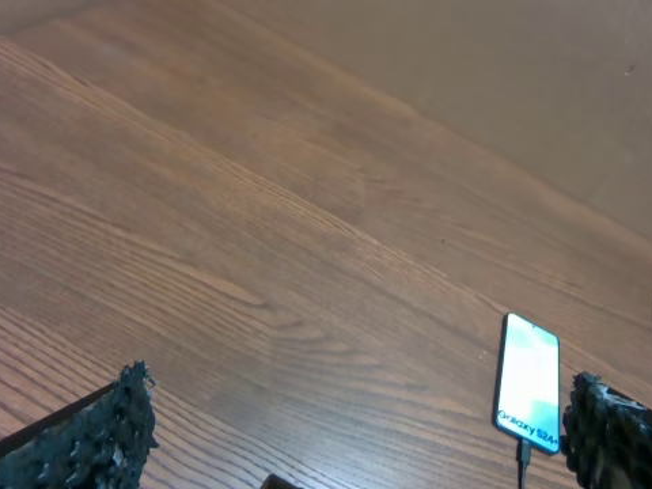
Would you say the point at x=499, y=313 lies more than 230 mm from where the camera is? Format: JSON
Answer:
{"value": true}
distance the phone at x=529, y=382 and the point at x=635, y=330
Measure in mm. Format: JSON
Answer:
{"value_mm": 262}
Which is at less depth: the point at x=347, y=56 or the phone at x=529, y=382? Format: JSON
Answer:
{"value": "phone at x=529, y=382"}
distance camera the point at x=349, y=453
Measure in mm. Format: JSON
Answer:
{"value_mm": 378}
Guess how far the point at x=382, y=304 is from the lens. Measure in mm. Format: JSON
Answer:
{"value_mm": 494}
